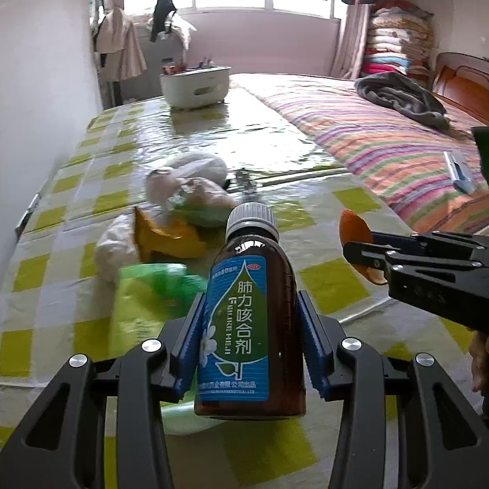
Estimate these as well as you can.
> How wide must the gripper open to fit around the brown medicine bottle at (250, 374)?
I'd estimate 3.6 centimeters.
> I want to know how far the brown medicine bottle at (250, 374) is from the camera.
Approximately 7.4 centimeters.
